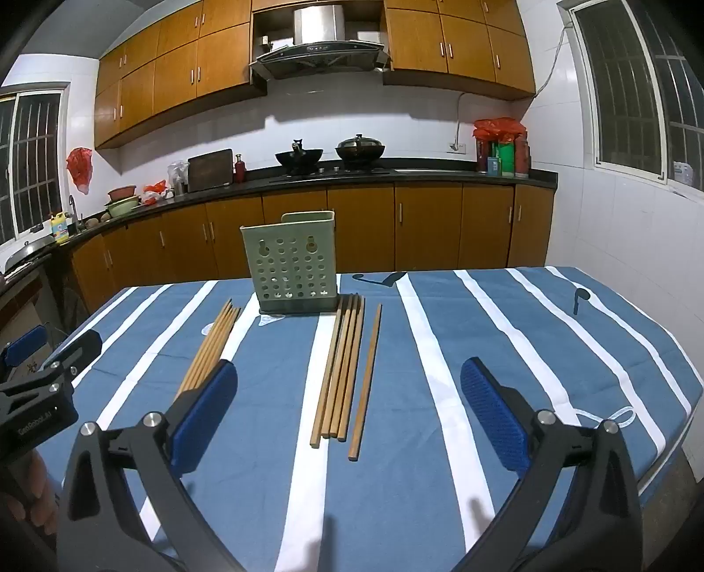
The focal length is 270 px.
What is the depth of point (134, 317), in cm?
40.8
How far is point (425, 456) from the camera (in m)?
0.192
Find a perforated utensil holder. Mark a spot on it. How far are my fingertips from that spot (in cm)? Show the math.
Where the fingertips would meet: at (352, 361), depth ≈ 12.9 cm
Perforated utensil holder: at (289, 255), depth ≈ 37.7 cm
Forward = object depth − fingertip depth = 37.7 − 12.9 = 24.8 cm
Right of the fingertips ≈ -8.7 cm
Down from the fingertips ≈ -8.1 cm
Distance = √(forward² + right² + down²) = √(24.8² + (-8.7)² + (-8.1)²) = 27.5 cm
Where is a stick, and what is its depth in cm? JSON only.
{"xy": [353, 455], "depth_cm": 19.8}
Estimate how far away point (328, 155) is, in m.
1.868
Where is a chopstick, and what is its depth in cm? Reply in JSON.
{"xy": [360, 316], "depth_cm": 39.8}
